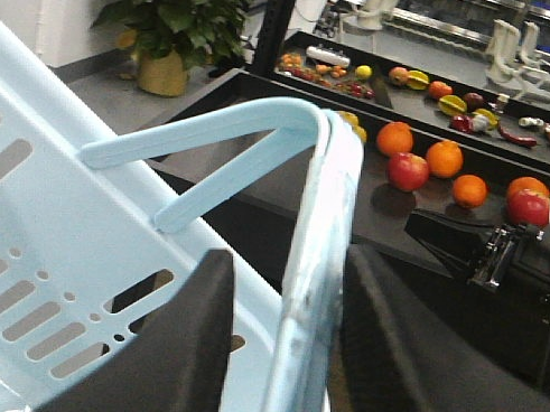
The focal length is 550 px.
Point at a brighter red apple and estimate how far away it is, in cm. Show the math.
Pixel: (407, 169)
Endpoints: (387, 171), (428, 171)
Size in pixels = 428 - 387 = 41 px
Physical size: about 9.0 cm
Distance = focal length * physical size / size in pixels = 550 * 9.0 / 41 = 120.7 cm
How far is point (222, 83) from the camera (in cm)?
137.0
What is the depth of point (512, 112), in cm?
218.0
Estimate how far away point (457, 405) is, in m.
0.065
